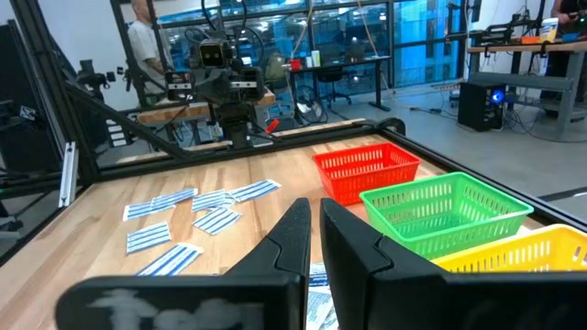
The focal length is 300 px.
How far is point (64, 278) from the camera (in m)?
0.389
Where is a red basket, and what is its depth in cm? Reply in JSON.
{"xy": [343, 163], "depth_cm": 55.0}
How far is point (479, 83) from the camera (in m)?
3.139
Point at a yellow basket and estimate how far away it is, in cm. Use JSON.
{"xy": [551, 248], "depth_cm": 28.5}
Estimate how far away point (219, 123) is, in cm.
72.8
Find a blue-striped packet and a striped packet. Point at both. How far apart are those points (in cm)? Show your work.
Blue-striped packet: at (221, 216), depth ≈ 49.2 cm
Striped packet: at (153, 235), depth ≈ 46.3 cm
Gap in the image plane ≈ 10.2 cm
Depth gap = 49.2 - 46.3 = 2.9 cm
Total distance = √(gap in the image plane² + depth gap²) = √(10.2² + 2.9²) = 10.6 cm
